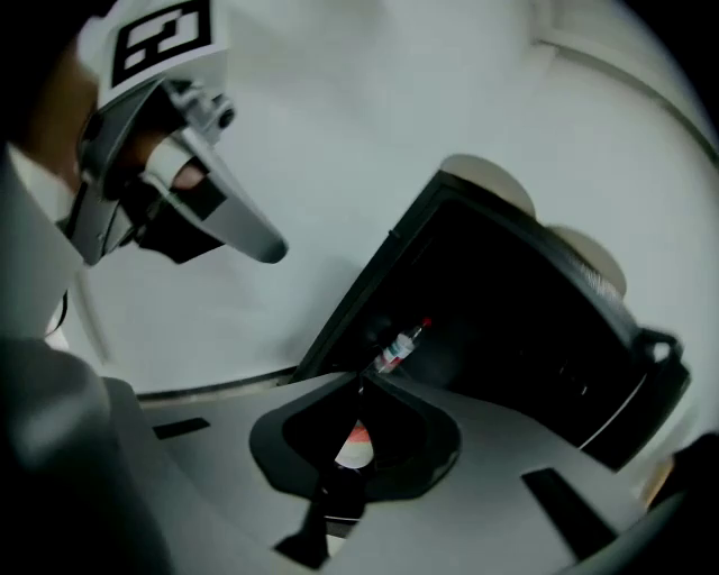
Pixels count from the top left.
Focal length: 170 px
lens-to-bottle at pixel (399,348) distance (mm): 459
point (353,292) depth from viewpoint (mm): 243
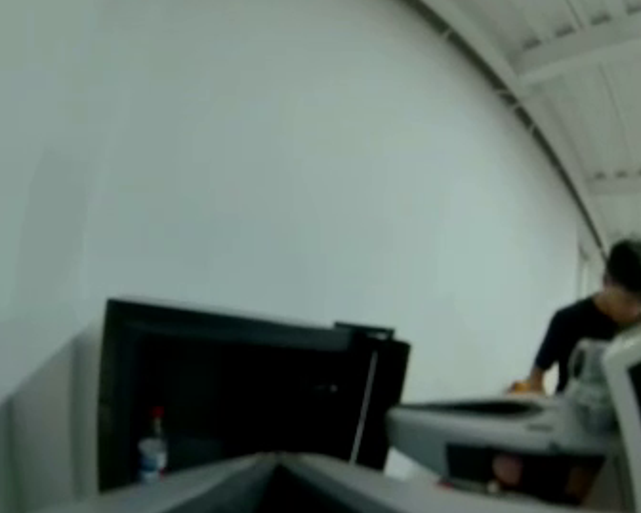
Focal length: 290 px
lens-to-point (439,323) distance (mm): 1198
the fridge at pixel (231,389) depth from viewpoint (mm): 595
